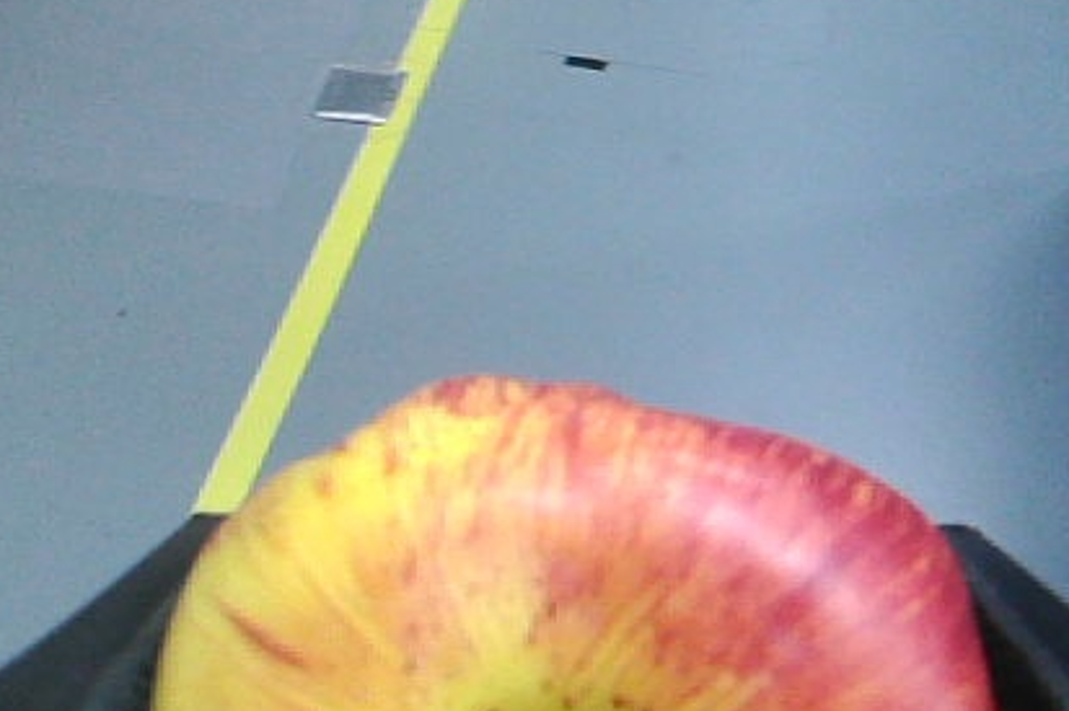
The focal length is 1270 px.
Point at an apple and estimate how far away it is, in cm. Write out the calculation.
Position in the image: (555, 668)
Endpoints: (159, 665), (984, 665)
Apparent span = 984 − 159 = 825 px
Actual span ≈ 6.3 cm
Distance = focal length × actual span ÷ apparent span = 1270 × 6.3 ÷ 825 = 9.7 cm
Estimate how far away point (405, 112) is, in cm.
183.4
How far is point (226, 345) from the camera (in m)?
1.59
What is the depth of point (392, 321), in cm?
159.6
